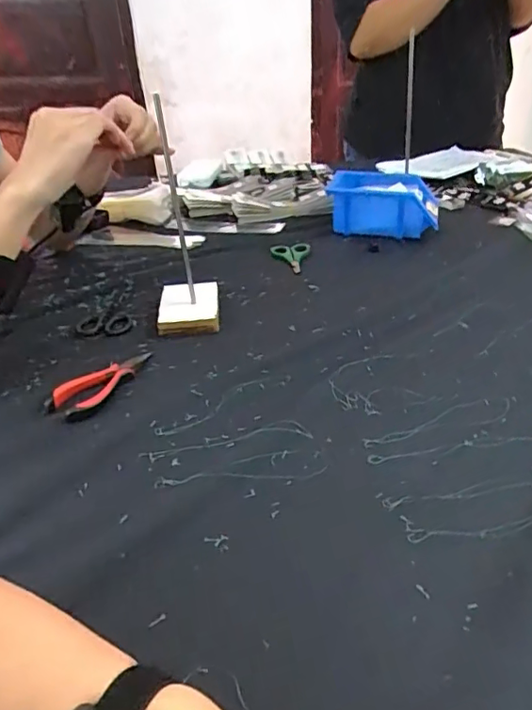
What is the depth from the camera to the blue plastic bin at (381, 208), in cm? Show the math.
Opposite edges: (328, 194), (436, 200)
Physical size parallel to the image plane ~ 18.8 cm
Size in the image = sqrt((436 - 328)**2 + (200 - 194)**2) = 108 px
Focal length ~ 530 px
Depth = focal length * physical size / size in the image = 530 * 18.8 / 108 = 92.3 cm
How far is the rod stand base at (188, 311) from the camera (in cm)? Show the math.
Opposite edges: (158, 308), (219, 308)
Physical size parallel to the image plane ~ 7.4 cm
Size in the image = 219 - 158 = 61 px
Depth = focal length * physical size / size in the image = 530 * 7.4 / 61 = 64.3 cm
